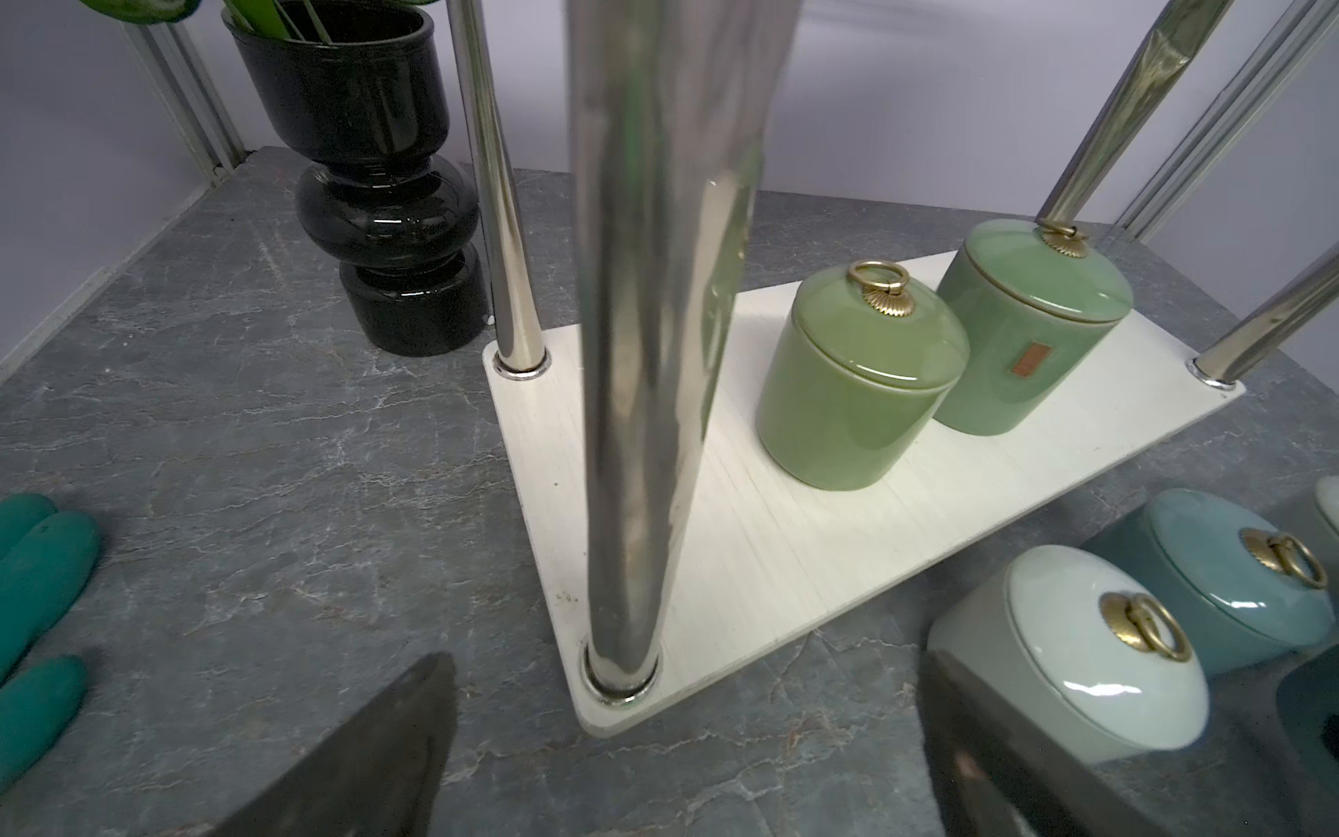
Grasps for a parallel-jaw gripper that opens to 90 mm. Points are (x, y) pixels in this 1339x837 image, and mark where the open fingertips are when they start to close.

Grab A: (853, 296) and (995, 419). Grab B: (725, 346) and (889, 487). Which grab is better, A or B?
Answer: A

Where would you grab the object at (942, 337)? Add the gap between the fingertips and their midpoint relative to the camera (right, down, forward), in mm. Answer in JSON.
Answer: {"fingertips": [[767, 330], [967, 384]], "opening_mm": 88, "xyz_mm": [83, -23, 205]}

